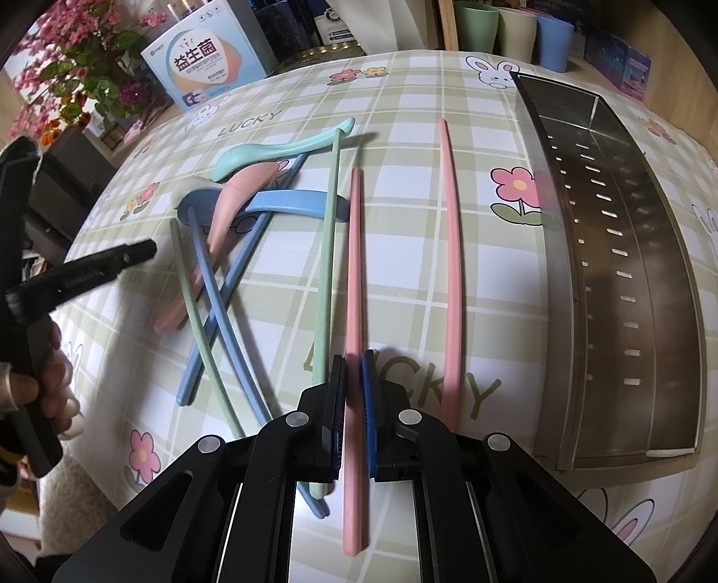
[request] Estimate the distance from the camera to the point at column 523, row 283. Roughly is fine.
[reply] Close to 128mm.
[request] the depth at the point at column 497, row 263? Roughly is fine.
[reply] That's 136mm.
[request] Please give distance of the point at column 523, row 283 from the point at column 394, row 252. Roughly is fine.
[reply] Looks like 72mm.
